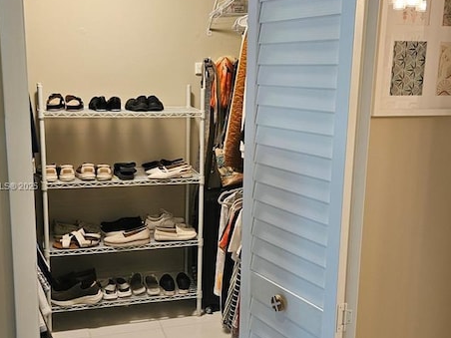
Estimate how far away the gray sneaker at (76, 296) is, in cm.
344.1
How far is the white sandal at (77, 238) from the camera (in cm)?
342.8
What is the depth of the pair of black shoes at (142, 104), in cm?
346.3
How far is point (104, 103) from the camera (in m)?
3.39
